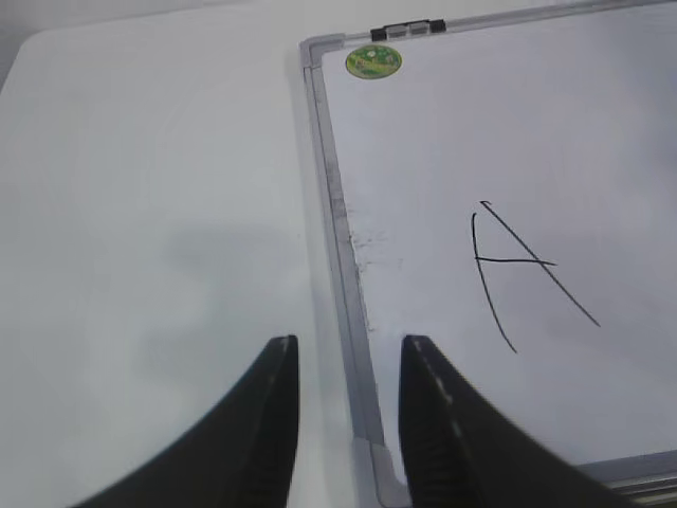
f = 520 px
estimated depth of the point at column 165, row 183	0.432 m
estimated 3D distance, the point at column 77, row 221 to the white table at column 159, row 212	0.064 m
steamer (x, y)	Not found
